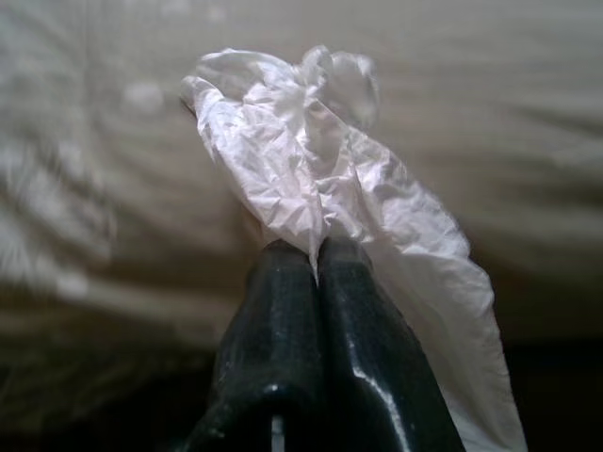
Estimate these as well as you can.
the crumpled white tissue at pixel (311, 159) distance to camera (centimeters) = 11.2
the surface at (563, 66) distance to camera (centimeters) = 16.9
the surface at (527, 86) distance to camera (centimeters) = 16.7
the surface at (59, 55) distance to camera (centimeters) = 17.4
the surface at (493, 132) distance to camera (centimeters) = 16.4
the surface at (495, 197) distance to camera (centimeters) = 16.6
